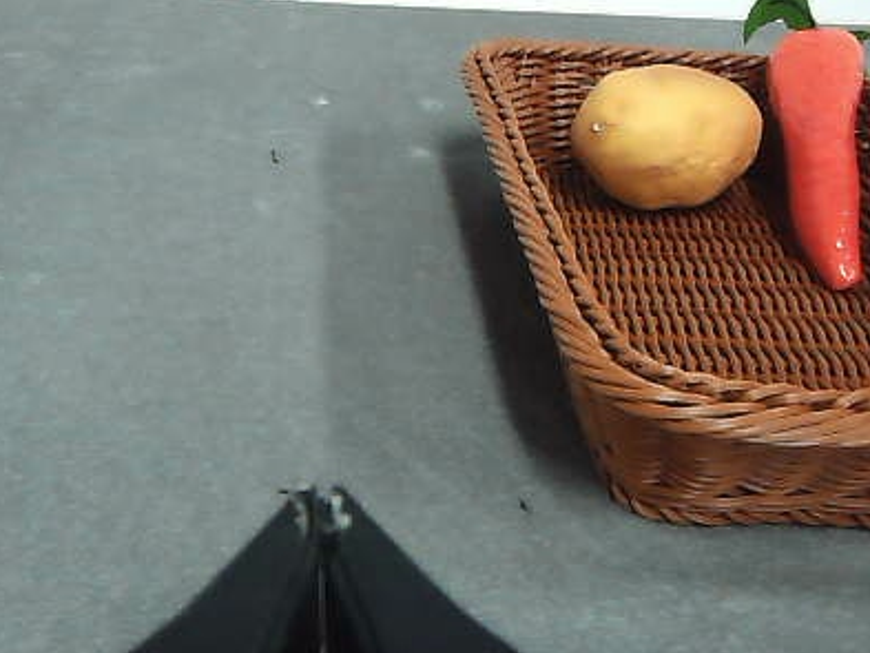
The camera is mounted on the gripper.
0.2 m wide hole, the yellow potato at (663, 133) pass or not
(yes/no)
Yes

